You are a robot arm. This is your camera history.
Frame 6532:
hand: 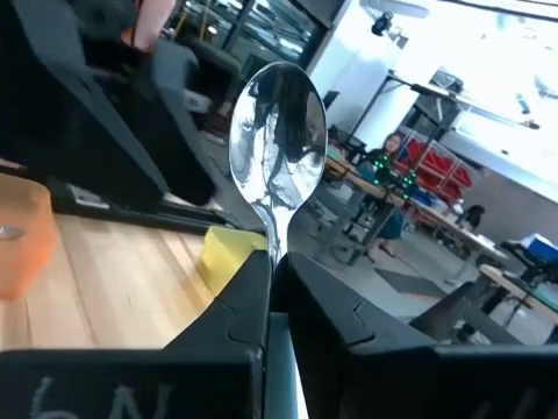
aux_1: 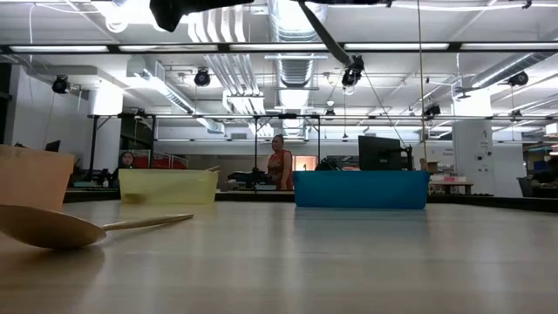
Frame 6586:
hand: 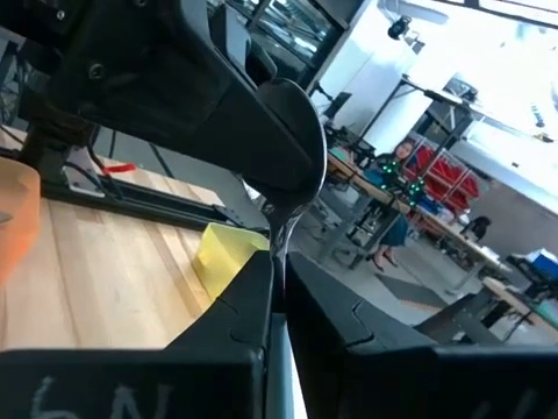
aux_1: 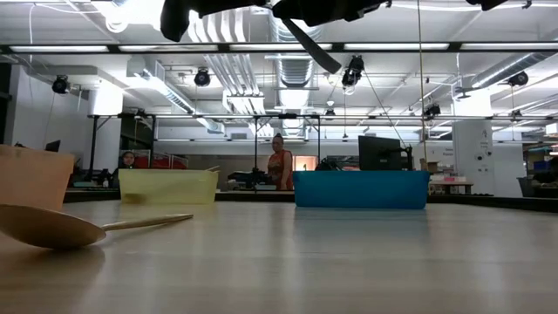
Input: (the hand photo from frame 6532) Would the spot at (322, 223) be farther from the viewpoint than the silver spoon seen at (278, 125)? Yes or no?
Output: yes
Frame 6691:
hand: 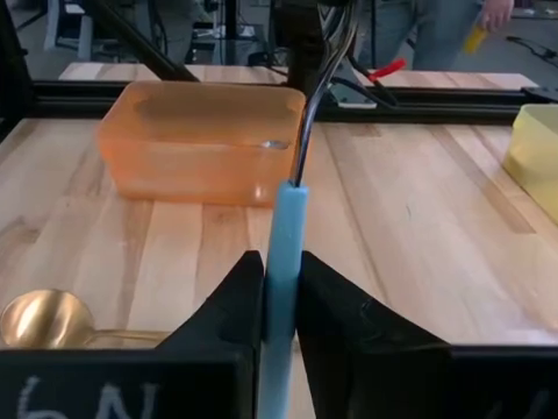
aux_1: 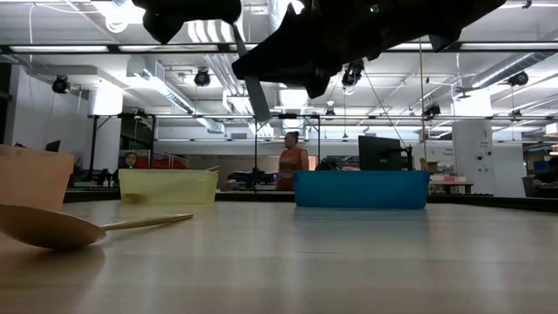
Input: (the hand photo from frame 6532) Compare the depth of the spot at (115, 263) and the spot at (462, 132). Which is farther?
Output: the spot at (462, 132)
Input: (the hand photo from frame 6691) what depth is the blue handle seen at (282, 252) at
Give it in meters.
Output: 0.09 m
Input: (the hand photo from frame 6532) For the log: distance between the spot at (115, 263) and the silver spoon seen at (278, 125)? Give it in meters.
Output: 0.43 m
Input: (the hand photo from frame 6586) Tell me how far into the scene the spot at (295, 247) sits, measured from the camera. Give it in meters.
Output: 3.51 m
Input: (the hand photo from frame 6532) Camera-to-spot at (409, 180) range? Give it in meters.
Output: 3.80 m
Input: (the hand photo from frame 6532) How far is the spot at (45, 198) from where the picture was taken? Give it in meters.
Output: 0.40 m
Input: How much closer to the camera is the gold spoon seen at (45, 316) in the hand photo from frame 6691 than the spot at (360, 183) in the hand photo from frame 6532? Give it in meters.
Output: 3.21 m
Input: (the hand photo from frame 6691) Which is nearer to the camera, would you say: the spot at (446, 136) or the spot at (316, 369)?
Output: the spot at (316, 369)
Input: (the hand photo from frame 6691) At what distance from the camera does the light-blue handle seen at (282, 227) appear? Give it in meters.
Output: 0.09 m
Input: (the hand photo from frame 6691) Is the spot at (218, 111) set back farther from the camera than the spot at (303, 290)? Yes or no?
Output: yes
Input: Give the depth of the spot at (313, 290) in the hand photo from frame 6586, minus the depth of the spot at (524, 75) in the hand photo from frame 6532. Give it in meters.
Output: -4.94 m
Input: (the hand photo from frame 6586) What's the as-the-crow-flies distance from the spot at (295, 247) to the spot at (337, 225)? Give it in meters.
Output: 0.54 m
